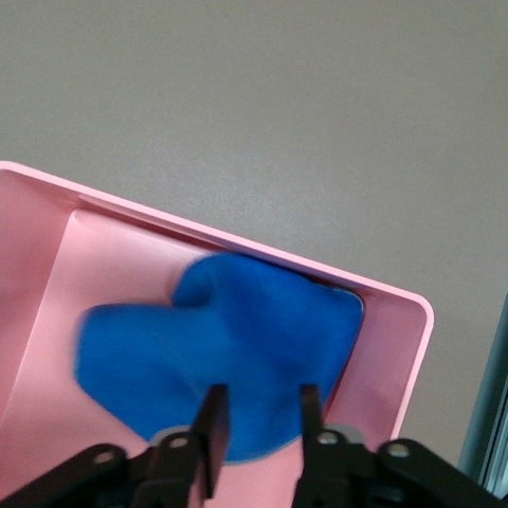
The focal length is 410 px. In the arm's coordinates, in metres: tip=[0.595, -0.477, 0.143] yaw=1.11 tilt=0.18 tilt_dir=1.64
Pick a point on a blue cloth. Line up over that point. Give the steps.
Blue cloth: at (250, 325)
Where the gripper would land: (248, 347)
Offset right in the image ≈ 0.001 m
Offset up in the image ≈ 0.014 m
Image right, in the arm's axes = (cos(yaw), sin(yaw)) = (cos(1.11), sin(1.11)) = (0.445, 0.896)
Image up, in the arm's axes = (-sin(yaw), cos(yaw)) = (-0.896, 0.445)
Move = offset right · image right + offset up · image up = 0.001 · (0.445, 0.896) + 0.014 · (-0.896, 0.445) = (-0.012, 0.007) m
Target = tip + move = (0.595, -0.477) + (-0.012, 0.007) = (0.583, -0.470) m
Distance to move = √((-0.012)² + 0.007²) = 0.014 m
Lined up to begin with (within 0.02 m)? 0.014 < 0.02, so yes
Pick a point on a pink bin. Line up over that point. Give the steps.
Pink bin: at (48, 248)
Where the gripper would land: (248, 347)
Offset right in the image ≈ -0.130 m
Offset up in the image ≈ 0.063 m
Image right, in the arm's axes = (cos(yaw), sin(yaw)) = (cos(1.11), sin(1.11)) = (0.445, 0.896)
Image up, in the arm's axes = (-sin(yaw), cos(yaw)) = (-0.896, 0.445)
Move = offset right · image right + offset up · image up = -0.130 · (0.445, 0.896) + 0.063 · (-0.896, 0.445) = (-0.114, -0.088) m
Target = tip + move = (0.595, -0.477) + (-0.114, -0.088) = (0.481, -0.565) m
Distance to move = √((-0.114)² + (-0.088)²) = 0.144 m
Lined up to begin with (within 0.02 m)? 0.144 ≥ 0.02, so no
